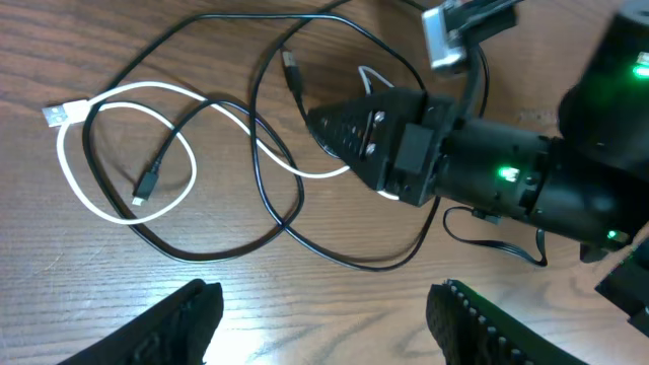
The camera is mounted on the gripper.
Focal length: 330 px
fingertip-to-green light near column 508, row 172 distance (cm) = 14.3
